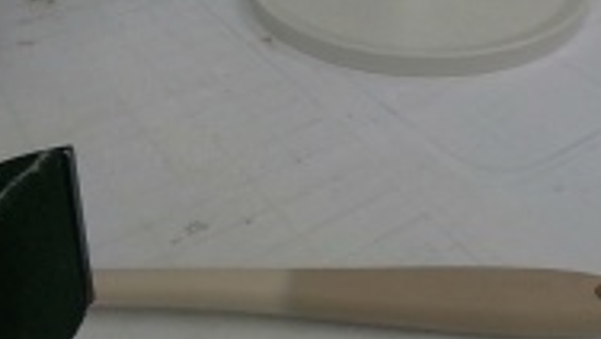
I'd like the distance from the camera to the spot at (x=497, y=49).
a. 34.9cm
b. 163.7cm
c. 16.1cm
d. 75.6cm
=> a
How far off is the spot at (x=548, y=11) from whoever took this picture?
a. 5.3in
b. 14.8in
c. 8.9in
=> b
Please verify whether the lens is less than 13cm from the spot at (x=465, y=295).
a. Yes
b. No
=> b
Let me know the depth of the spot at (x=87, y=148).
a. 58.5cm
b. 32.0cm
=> b
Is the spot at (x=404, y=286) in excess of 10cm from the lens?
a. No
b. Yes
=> b
